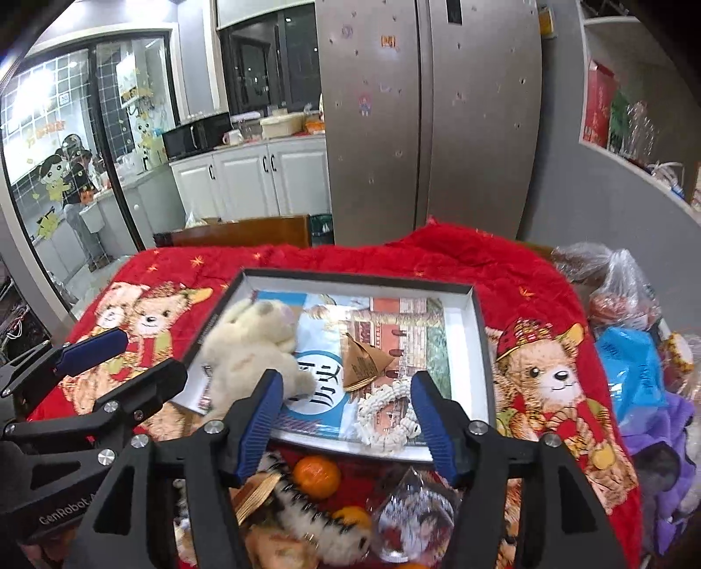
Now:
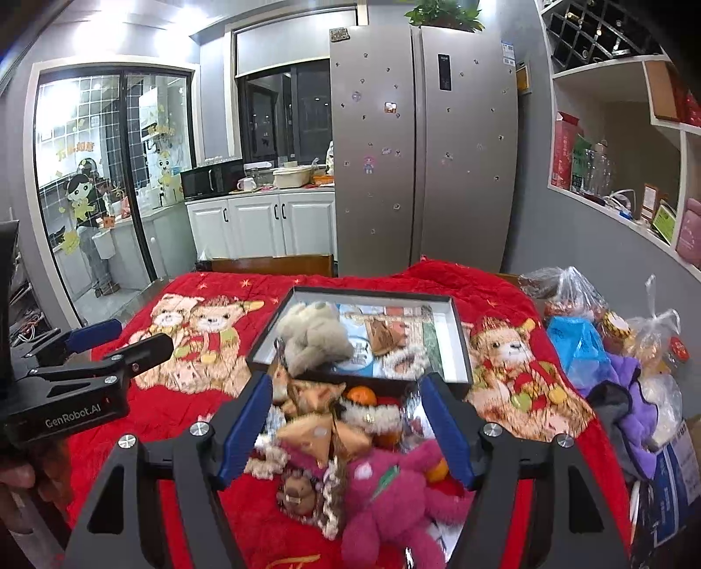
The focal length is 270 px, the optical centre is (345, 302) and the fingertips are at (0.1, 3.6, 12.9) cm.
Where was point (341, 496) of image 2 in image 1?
out of view
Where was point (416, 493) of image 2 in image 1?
out of view
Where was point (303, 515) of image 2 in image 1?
out of view
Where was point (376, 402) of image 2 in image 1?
[337, 492]
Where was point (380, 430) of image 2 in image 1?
[331, 561]
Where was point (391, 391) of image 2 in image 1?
[365, 466]
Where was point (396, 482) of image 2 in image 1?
out of view
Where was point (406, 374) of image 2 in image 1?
[391, 436]
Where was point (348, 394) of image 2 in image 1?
[294, 470]
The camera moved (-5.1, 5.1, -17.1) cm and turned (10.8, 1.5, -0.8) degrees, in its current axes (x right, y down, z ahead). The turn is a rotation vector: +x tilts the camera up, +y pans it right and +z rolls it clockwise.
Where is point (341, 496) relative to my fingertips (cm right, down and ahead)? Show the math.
In image 1: out of view, so can't triangulate
Depth ≈ 18.5 cm
Right of the camera ≈ -0.4 cm
Down from the camera ≈ 16.5 cm
Offset = (right, down, depth) − fingertips = (-0.4, 16.5, 18.5) − (0.1, 3.6, 12.9) = (-0.5, 12.9, 5.6) cm
Between the fingers? no
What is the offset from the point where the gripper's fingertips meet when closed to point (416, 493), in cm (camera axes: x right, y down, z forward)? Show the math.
In image 1: out of view, so can't triangulate
Depth ≈ 18.6 cm
Right of the camera ≈ 6.2 cm
Down from the camera ≈ 16.7 cm
Offset = (right, down, depth) − fingertips = (6.2, 16.7, 18.6) − (0.1, 3.6, 12.9) = (6.1, 13.1, 5.7) cm
Between the fingers? no
